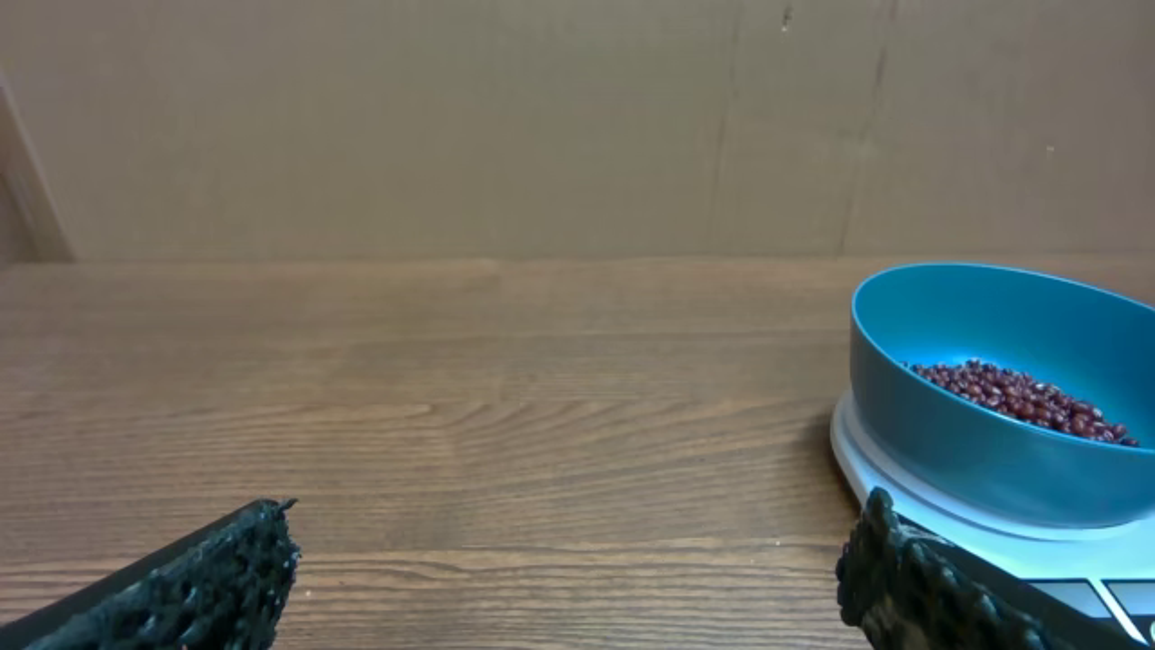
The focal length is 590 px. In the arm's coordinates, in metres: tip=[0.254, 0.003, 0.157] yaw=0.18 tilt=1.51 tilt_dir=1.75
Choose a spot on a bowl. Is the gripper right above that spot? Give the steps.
Bowl: pixel (1053, 327)
Going straight down, the gripper lands: below the image
Gap right in the image ≈ 0.276 m
Gap up in the image ≈ 0.226 m
Image right, in the arm's axes = (cos(yaw), sin(yaw)) = (cos(0.18), sin(0.18)) = (0.984, 0.179)
Image up, in the arm's axes = (-sin(yaw), cos(yaw)) = (-0.179, 0.984)
Move = gap right × image right + gap up × image up = 0.276 × (0.984, 0.179) + 0.226 × (-0.179, 0.984) = (0.231, 0.272) m
New position = tip + move = (0.254, 0.003) + (0.231, 0.272) = (0.485, 0.275) m
Length of the move = √(0.231² + 0.272²) = 0.357 m
Lined up (within 0.02 m)? 0.357 ≥ 0.02, so no
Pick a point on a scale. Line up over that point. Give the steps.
Scale: pixel (1089, 566)
Going straight down, the gripper lands: below the image
Gap right in the image ≈ 0.236 m
Gap up in the image ≈ 0.111 m
Image right, in the arm's axes = (cos(yaw), sin(yaw)) = (cos(0.18), sin(0.18)) = (0.984, 0.179)
Image up, in the arm's axes = (-sin(yaw), cos(yaw)) = (-0.179, 0.984)
Move = gap right × image right + gap up × image up = 0.236 × (0.984, 0.179) + 0.111 × (-0.179, 0.984) = (0.212, 0.151) m
New position = tip + move = (0.254, 0.003) + (0.212, 0.151) = (0.466, 0.154) m
Length of the move = √(0.212² + 0.151²) = 0.260 m
Lined up already (within 0.02 m)? 0.260 ≥ 0.02, so no
